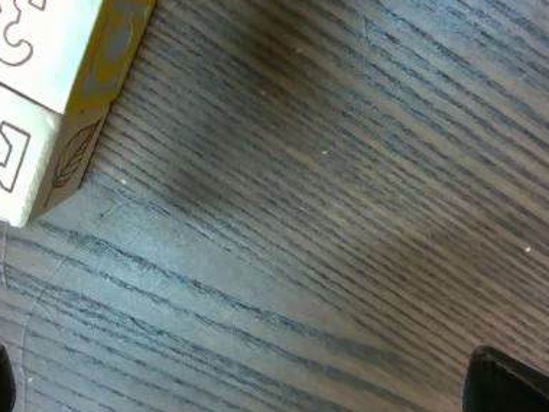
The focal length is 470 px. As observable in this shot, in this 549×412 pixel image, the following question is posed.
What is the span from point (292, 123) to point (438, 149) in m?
0.038

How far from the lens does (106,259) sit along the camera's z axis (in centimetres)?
13.9

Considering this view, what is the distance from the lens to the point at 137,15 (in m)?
0.107

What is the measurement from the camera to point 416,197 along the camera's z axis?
0.418 ft

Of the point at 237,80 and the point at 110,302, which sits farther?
the point at 110,302

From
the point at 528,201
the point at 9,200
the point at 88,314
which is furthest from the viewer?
the point at 88,314

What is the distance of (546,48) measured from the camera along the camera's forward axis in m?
0.114

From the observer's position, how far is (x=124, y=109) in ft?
0.407

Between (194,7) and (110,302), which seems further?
(110,302)

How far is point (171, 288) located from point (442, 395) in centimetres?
8.8

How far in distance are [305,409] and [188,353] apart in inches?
1.64

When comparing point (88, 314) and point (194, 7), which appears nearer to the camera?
point (194, 7)

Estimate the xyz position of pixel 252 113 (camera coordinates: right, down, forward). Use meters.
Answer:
(-0.006, -0.024, 0.123)

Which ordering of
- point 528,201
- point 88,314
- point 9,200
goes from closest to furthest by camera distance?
point 9,200
point 528,201
point 88,314

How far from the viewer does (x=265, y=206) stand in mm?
131

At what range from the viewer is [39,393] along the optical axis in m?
0.158

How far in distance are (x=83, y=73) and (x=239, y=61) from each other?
0.040 meters

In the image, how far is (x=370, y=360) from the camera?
0.473ft

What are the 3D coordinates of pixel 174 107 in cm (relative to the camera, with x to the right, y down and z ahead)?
(-2.7, -2.6, 12.3)

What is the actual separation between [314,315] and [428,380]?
1.58 inches

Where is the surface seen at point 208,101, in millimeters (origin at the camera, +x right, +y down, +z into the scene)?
(-17, -27, 122)

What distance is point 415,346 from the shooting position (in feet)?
0.465
